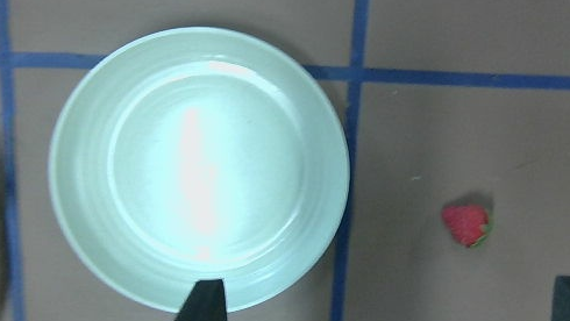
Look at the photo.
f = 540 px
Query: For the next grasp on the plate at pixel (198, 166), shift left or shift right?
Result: left
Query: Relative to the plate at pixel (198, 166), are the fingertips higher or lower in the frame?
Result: lower
